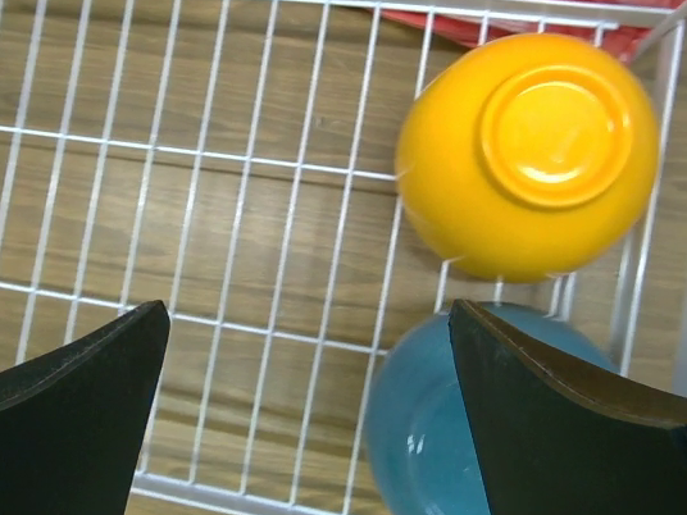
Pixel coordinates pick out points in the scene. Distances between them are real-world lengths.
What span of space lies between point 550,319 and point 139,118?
25.7 cm

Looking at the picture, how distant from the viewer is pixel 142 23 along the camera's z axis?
305 millimetres

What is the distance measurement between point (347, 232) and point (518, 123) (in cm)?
12.9

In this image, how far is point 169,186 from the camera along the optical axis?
30.1 centimetres

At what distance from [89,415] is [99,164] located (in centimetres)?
24.2

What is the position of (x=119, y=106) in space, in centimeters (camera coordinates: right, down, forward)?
(-13.9, -9.4, 30.5)

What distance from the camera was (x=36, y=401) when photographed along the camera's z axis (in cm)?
8.1

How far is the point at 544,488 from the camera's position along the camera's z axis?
0.087 m

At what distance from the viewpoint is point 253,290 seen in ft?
0.969

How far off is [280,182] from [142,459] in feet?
0.608

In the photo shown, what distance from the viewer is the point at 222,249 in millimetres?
298

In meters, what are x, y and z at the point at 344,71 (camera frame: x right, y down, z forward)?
(0.000, -0.109, 0.292)

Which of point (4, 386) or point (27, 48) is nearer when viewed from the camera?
point (4, 386)

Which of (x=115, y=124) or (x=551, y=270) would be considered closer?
(x=551, y=270)

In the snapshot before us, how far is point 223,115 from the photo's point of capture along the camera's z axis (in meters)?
0.299

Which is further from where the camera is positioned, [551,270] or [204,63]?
[204,63]

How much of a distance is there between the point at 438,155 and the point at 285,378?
16.2 centimetres

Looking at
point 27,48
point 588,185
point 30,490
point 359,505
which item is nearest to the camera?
point 30,490

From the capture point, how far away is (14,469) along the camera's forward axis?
7.6 cm

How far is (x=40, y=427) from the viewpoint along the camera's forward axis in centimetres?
8.3

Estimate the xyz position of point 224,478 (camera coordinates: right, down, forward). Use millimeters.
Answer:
(-70, 130, 295)

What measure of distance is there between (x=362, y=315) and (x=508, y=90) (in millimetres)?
151

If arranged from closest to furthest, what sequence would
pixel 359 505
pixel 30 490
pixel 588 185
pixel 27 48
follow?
pixel 30 490
pixel 588 185
pixel 359 505
pixel 27 48
